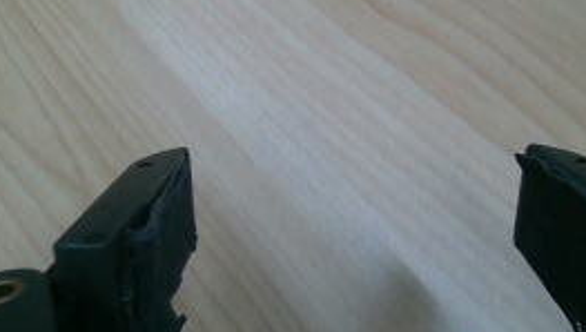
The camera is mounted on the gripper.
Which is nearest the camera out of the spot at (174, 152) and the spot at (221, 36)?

The spot at (174, 152) is in front.

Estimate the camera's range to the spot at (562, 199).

It's 3.1in away.

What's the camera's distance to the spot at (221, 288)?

The depth is 4.6in.

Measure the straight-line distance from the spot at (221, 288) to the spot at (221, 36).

I'd say 3.0in.

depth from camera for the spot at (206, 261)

Its depth is about 4.7in.

